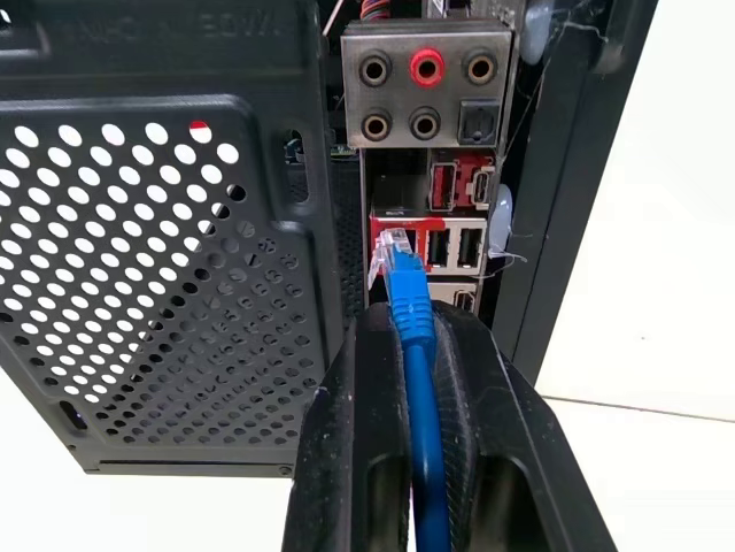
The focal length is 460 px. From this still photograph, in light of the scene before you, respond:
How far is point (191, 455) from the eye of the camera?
190 mm

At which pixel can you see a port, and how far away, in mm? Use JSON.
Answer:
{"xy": [438, 247], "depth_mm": 131}

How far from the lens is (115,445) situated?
18.8 cm

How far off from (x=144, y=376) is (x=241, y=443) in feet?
0.158

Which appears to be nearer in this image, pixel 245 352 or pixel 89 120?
pixel 89 120

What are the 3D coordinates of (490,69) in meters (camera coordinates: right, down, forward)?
(0.028, -0.045, 0.098)

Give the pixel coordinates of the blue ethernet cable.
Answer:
[418,391]

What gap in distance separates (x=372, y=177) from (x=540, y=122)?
0.152ft

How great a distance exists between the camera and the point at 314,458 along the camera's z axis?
2.37 inches

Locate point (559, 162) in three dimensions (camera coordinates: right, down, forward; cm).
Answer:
(4.7, -2.7, 10.8)

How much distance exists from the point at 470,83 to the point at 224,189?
0.064 metres

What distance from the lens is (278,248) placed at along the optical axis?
0.125 metres

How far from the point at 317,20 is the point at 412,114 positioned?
0.095ft

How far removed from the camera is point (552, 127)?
103mm

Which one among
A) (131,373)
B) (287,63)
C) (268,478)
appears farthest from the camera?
(268,478)

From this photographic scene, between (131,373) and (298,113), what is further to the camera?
(131,373)

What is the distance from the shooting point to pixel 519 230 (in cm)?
12.0

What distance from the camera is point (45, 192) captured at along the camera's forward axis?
11.5 cm

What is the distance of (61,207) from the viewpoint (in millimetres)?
118
